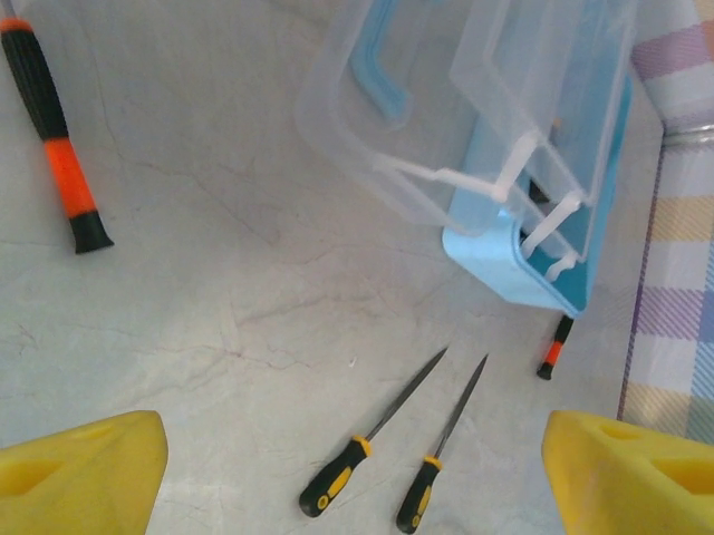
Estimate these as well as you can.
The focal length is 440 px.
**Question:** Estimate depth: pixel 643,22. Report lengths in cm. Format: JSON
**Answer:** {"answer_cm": 62.0}

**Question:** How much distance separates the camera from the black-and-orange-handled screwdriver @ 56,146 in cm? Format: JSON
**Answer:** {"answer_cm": 18.0}

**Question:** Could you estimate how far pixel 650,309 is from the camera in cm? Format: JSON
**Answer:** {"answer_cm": 77.1}

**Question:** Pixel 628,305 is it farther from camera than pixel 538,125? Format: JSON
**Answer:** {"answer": true}

